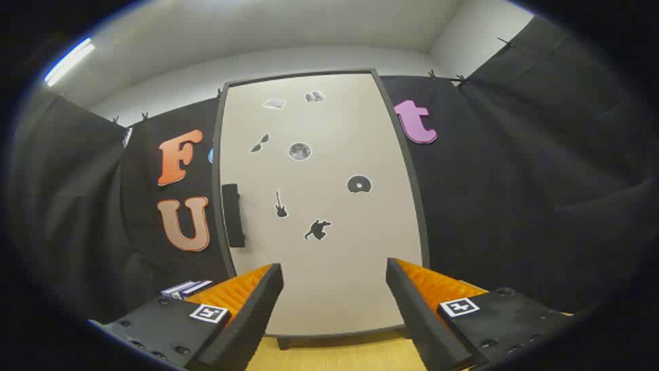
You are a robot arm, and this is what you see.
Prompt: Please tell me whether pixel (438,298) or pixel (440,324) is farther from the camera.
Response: Pixel (438,298).

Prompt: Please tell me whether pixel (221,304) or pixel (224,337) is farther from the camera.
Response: Pixel (221,304).

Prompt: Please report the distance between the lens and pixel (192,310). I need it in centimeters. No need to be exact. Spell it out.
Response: Seven centimetres.

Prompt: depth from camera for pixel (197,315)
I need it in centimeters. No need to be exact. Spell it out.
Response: Six centimetres.

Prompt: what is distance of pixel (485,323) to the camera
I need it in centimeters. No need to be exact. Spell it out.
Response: Five centimetres.

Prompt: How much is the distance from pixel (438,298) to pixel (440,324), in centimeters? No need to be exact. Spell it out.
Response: Two centimetres.

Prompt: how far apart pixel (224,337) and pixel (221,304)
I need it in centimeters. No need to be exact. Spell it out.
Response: Three centimetres.

